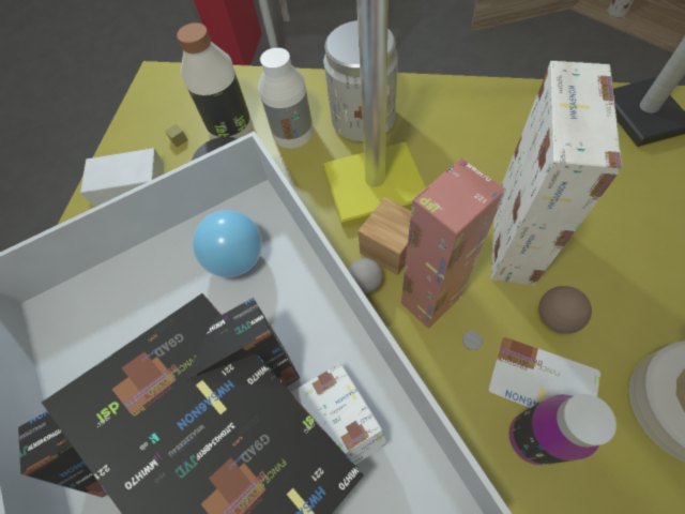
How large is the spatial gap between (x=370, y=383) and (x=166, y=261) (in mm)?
252

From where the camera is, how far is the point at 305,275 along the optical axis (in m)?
0.45

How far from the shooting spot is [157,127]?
1.877 feet

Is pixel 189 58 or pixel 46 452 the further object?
pixel 189 58

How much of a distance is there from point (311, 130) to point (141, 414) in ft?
1.21

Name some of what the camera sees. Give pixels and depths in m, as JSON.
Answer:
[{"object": "book", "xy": [198, 431], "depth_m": 0.301}, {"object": "bottle", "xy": [562, 429], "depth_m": 0.280}, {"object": "coin", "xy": [472, 341], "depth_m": 0.410}, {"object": "cube", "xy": [176, 135], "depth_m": 0.541}]

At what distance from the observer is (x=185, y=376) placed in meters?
0.32

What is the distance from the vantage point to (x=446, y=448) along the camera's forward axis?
34.6 cm

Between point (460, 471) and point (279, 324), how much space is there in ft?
0.67

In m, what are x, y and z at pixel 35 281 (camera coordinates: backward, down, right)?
(-0.450, 0.025, -0.312)

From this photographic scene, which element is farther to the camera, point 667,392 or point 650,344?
point 650,344

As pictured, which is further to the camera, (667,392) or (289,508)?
(667,392)

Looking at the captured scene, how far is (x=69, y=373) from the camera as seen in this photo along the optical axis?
0.42m

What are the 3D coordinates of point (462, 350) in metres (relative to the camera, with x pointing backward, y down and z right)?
(-0.409, 0.087, 0.111)

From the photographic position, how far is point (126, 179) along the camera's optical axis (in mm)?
499

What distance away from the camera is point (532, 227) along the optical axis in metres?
0.35

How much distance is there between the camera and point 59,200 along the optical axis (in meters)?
1.56

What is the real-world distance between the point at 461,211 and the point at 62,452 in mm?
309
